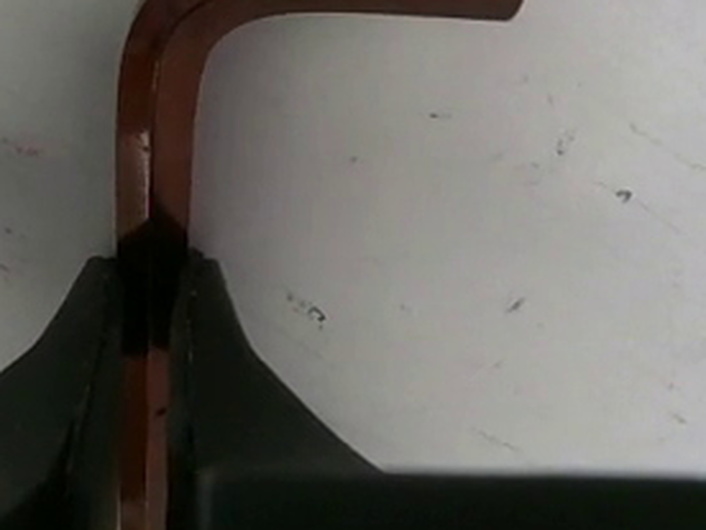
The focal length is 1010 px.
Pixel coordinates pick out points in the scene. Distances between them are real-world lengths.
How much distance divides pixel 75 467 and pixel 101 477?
0.017 m

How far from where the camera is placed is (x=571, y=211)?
5.91 inches

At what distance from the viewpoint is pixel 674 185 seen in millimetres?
150

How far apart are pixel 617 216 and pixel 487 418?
4.4 cm

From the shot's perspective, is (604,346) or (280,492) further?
(604,346)

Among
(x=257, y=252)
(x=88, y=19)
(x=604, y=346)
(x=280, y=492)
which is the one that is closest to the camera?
(x=280, y=492)

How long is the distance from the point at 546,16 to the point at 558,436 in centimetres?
8.0

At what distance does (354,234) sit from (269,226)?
1.2cm

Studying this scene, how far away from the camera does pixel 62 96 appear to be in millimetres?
127

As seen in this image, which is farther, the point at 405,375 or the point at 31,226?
the point at 405,375

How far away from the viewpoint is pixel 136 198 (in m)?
0.133

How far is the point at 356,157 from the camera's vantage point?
0.139 m

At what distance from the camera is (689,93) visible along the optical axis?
14.0cm

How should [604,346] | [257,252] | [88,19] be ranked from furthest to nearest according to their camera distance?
1. [604,346]
2. [257,252]
3. [88,19]

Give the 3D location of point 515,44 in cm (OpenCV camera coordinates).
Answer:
(2.1, -2.9, 13.2)

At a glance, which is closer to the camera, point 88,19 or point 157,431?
point 88,19

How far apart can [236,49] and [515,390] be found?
7.8 cm

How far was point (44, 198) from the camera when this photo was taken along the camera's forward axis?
136 millimetres

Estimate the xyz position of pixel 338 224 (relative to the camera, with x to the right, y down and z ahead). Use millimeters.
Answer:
(-2, -6, 146)

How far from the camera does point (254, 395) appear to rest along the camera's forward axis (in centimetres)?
9.5

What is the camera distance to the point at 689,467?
190 mm

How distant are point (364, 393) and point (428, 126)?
5.1cm

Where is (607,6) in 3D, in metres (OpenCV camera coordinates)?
(0.032, -0.033, 0.130)
